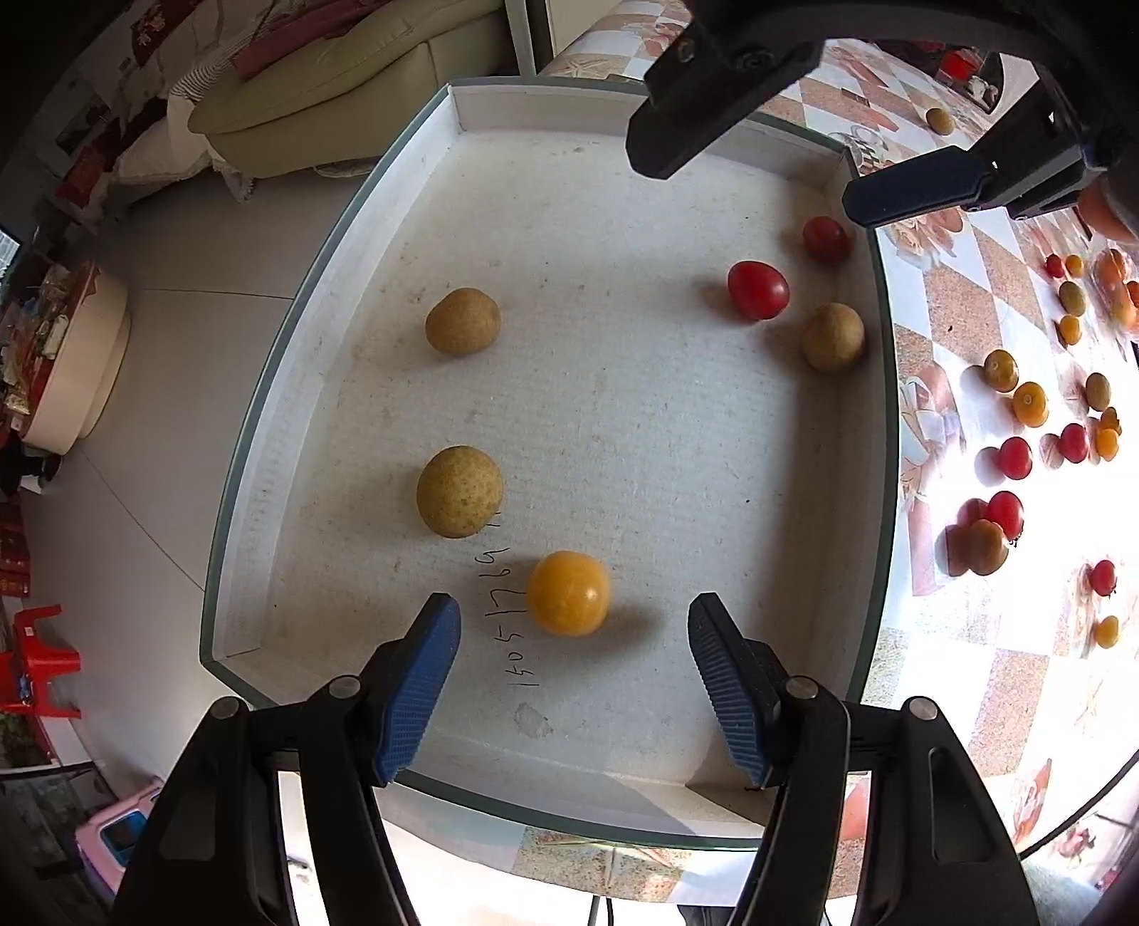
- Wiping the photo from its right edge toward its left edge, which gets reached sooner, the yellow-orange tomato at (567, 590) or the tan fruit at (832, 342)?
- the tan fruit
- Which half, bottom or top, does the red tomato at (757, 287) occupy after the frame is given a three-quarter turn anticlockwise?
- bottom
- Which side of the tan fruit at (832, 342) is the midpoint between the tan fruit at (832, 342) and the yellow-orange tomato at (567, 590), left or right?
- left
